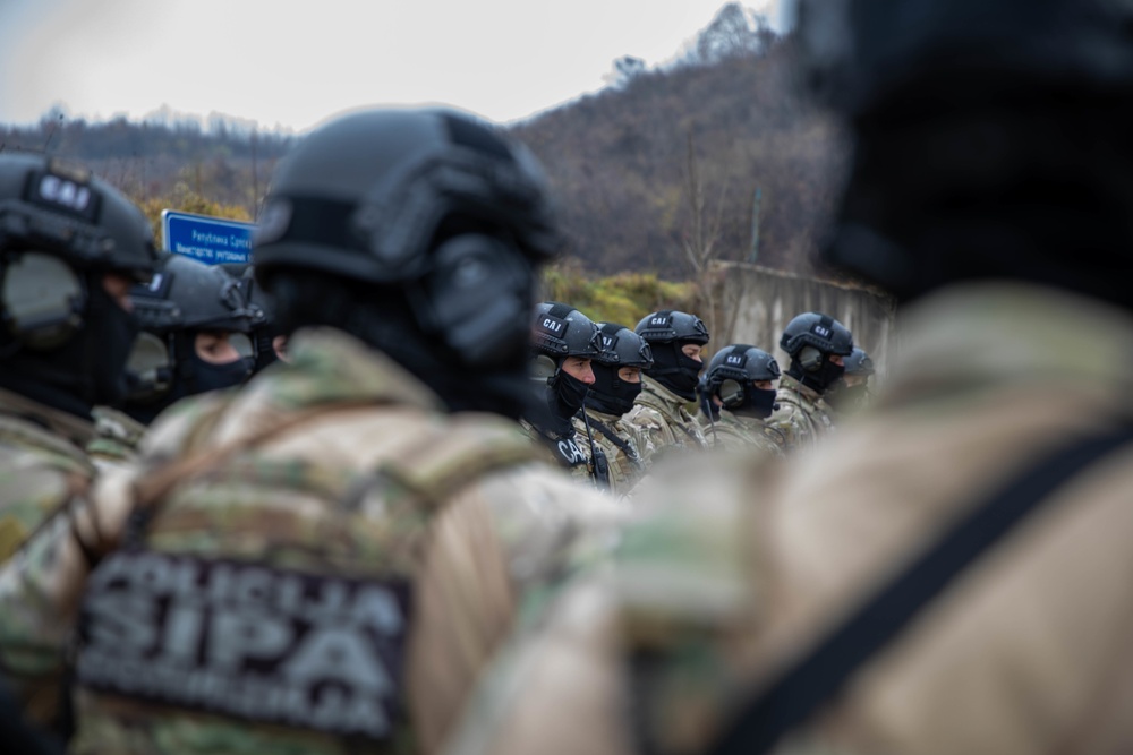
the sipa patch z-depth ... 1.51 meters
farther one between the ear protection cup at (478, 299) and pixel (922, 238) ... the ear protection cup at (478, 299)
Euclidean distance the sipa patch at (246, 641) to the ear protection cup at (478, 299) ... 0.38 meters
